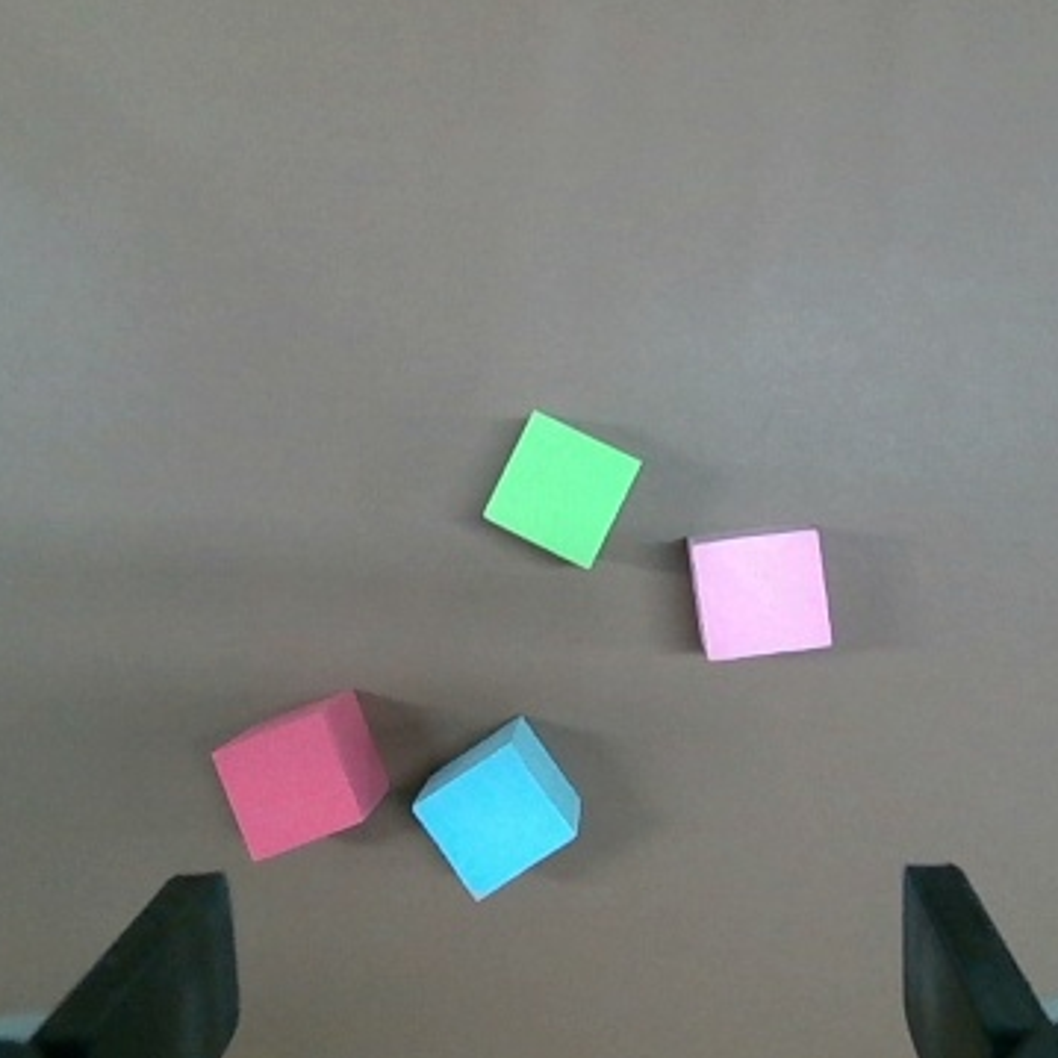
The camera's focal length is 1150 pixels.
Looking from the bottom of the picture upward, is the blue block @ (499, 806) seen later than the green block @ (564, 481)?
No.
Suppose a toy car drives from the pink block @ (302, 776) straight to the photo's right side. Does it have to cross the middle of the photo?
Yes.
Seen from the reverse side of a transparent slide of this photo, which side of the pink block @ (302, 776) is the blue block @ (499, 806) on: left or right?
Left.
